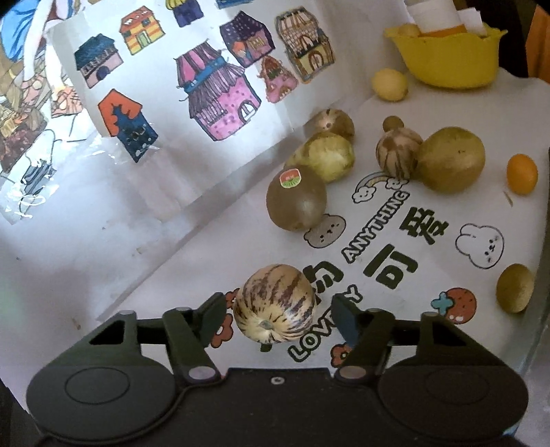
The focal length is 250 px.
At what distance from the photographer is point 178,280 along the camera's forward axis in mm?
263

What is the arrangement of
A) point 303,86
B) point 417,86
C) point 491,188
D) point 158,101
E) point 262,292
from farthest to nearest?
point 417,86 → point 303,86 → point 158,101 → point 491,188 → point 262,292

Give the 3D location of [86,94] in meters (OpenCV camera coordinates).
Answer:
(-0.188, -0.141, 0.170)

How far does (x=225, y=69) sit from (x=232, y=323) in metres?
0.259

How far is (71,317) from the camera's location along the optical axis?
251 millimetres

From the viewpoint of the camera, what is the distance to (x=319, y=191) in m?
0.211

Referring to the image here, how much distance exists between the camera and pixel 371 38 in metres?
0.314

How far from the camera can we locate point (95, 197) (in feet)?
0.741

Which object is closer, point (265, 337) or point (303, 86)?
point (265, 337)

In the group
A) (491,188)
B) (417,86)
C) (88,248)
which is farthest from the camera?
(417,86)

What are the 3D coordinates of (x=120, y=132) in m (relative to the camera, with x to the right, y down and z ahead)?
(-0.161, -0.108, 0.212)

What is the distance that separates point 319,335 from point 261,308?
5.1 centimetres

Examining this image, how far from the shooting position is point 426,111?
27.7 cm

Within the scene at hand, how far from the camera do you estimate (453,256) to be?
0.152m

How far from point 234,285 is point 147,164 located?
0.517 ft

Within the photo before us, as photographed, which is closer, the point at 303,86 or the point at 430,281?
the point at 430,281

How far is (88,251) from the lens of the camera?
24.2cm

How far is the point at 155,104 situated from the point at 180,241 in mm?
167

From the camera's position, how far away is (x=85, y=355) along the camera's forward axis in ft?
0.168

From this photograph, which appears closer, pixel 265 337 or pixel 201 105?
pixel 265 337

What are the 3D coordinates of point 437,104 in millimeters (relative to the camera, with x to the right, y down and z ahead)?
(228, -190, 279)

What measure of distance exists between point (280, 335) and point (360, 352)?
0.294ft

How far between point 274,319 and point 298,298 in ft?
0.060
